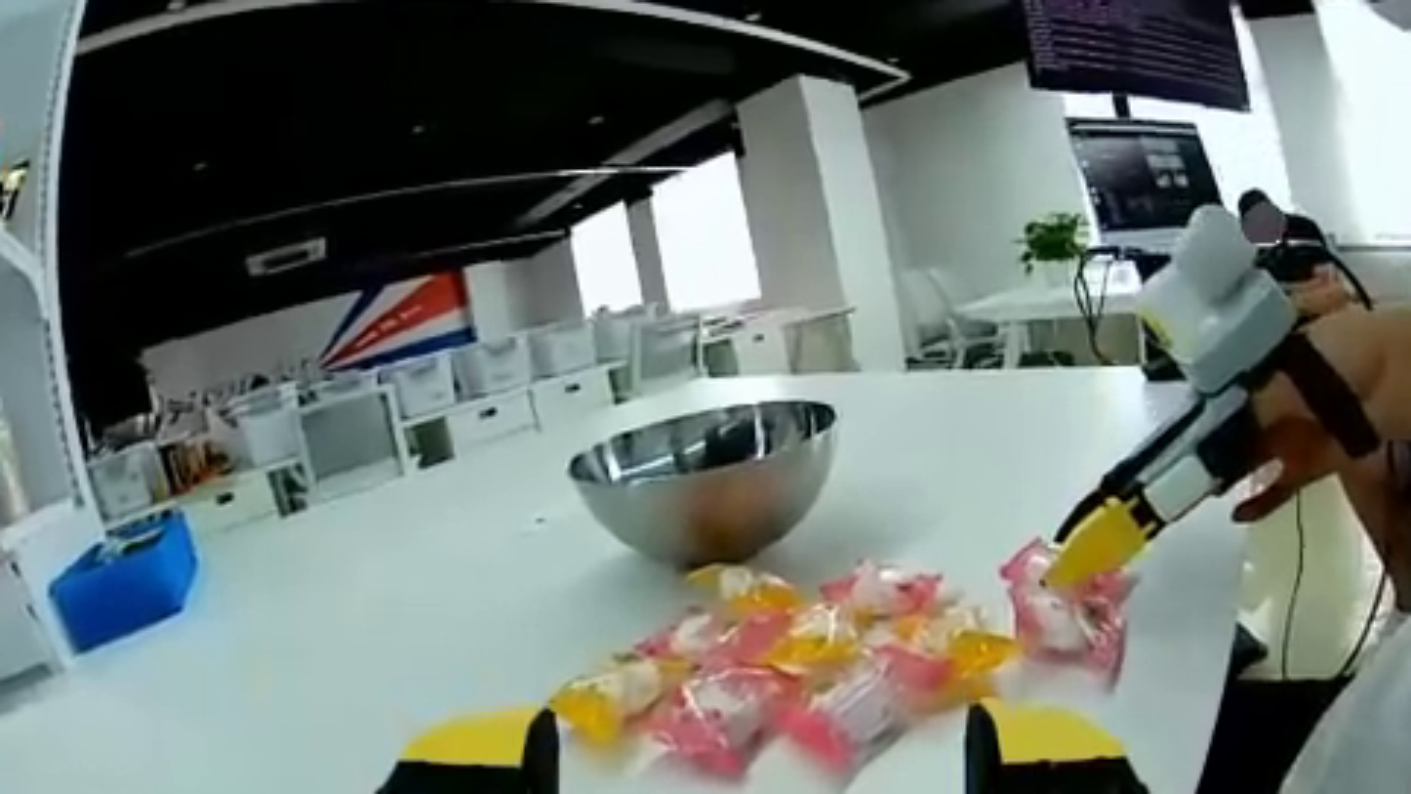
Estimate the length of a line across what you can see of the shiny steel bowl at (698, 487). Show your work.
Real span: about 15.8 cm
Opposite edges: (592, 512), (830, 465)
Apparent span = sqrt((830 - 592)^2 + (512 - 465)^2) = 243 px
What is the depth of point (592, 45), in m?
3.231
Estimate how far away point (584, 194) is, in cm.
552.7
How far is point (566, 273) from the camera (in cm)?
590.3
